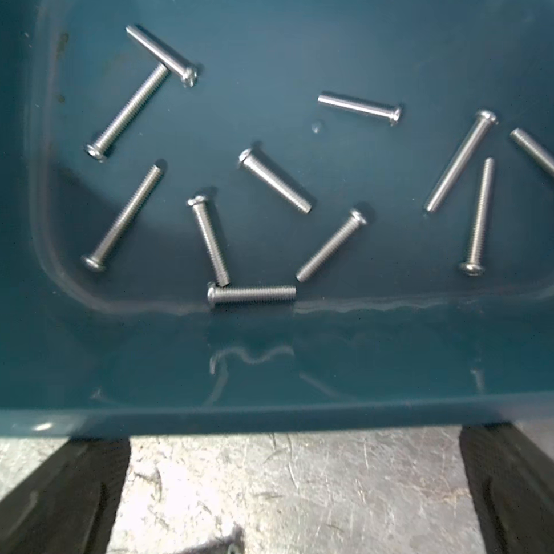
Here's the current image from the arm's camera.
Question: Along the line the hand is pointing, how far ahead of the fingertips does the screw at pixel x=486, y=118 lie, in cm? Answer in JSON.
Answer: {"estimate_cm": 8.8}

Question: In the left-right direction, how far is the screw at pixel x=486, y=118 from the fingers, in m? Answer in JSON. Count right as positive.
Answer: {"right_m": 0.073}

